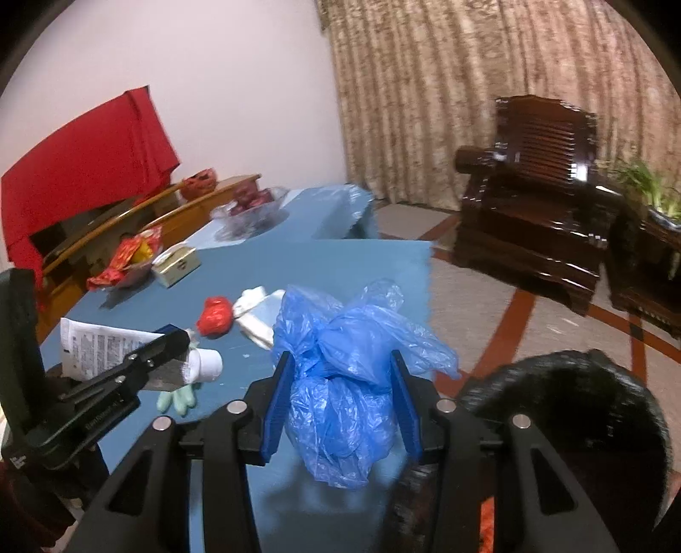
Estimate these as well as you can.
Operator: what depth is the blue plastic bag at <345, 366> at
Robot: 107 millimetres
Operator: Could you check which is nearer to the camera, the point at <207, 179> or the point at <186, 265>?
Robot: the point at <186, 265>
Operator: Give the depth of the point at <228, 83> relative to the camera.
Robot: 1345 millimetres
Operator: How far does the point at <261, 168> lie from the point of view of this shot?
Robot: 1851 millimetres
